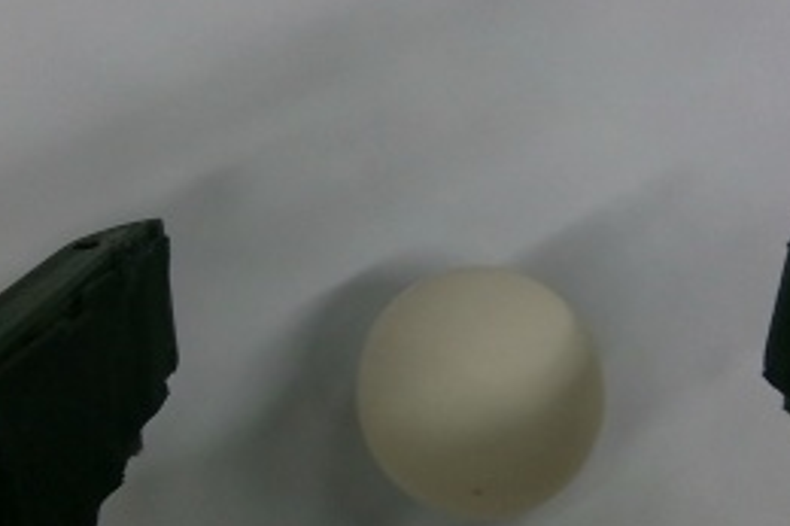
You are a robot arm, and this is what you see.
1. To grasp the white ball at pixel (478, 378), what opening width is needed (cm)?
3.7 centimetres
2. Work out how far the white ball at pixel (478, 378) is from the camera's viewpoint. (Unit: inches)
3.6 inches
